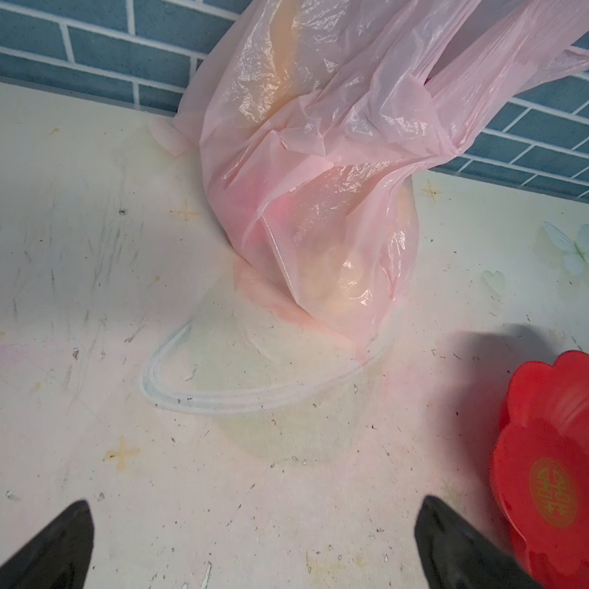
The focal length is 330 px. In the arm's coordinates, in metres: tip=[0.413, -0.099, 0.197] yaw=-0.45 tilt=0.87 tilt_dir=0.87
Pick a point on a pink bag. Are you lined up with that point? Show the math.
Pink bag: pixel (339, 94)
Where the gripper would land if lowered vertically: (184, 479)
Gap right in the image ≈ 0.079 m
Gap up in the image ≈ 0.238 m
Image right, in the arm's axes = (cos(yaw), sin(yaw)) = (cos(-0.45), sin(-0.45)) = (0.900, -0.435)
Image up, in the arm's axes = (-sin(yaw), cos(yaw)) = (0.435, 0.900)
Move = gap right · image right + gap up · image up = 0.079 · (0.900, -0.435) + 0.238 · (0.435, 0.900) = (0.175, 0.180) m
New position = tip + move = (0.413, -0.099) + (0.175, 0.180) = (0.588, 0.081) m
Distance to move = √(0.175² + 0.180²) = 0.251 m
Lined up (within 0.02 m)? 0.251 ≥ 0.02, so no
